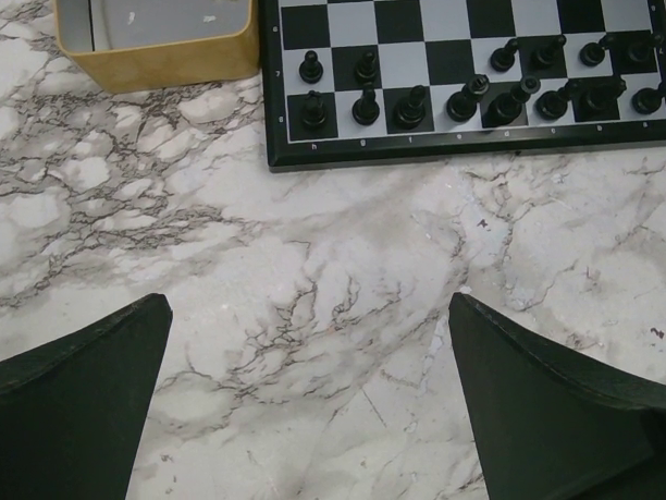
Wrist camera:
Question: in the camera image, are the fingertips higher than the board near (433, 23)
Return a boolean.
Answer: False

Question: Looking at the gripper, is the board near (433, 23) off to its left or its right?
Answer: Right

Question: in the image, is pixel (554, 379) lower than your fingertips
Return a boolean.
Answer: True

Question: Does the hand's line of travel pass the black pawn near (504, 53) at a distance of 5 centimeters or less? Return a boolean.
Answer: False

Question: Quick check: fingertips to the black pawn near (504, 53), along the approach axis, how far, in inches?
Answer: About 8.1 inches

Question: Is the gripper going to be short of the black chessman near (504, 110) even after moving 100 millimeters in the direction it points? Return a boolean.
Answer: True

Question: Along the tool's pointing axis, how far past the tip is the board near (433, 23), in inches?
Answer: About 9.3 inches

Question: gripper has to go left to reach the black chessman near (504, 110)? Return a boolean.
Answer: False

